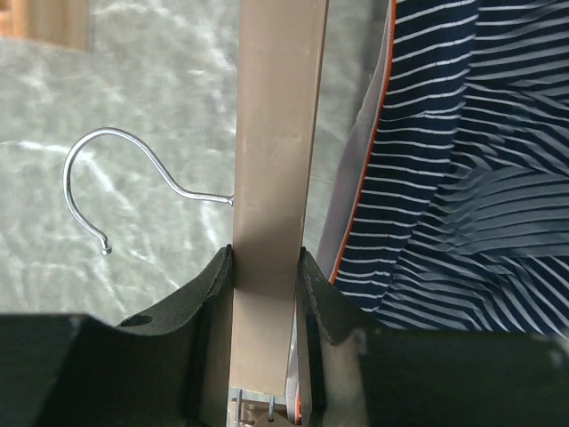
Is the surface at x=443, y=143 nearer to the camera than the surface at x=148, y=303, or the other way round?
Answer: the surface at x=443, y=143
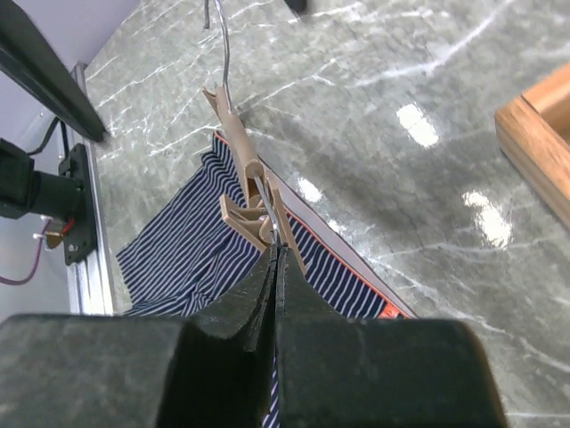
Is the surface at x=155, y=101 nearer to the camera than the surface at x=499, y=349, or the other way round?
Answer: the surface at x=499, y=349
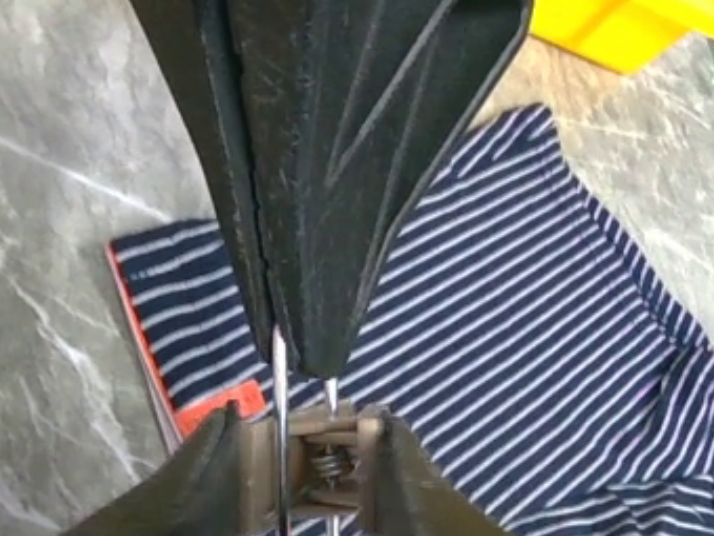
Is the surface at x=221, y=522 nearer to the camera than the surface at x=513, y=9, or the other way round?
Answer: the surface at x=221, y=522
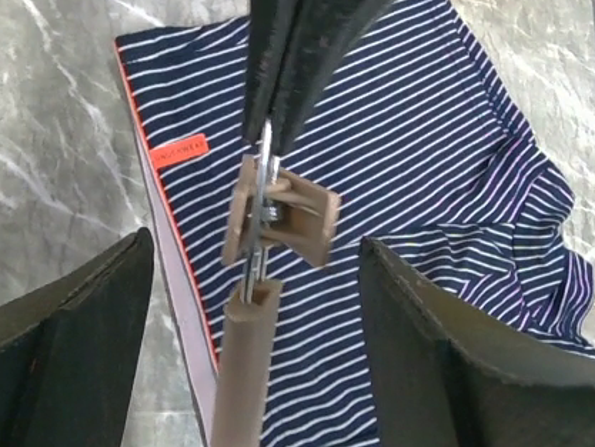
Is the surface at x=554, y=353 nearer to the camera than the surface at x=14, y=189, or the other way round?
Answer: the surface at x=554, y=353
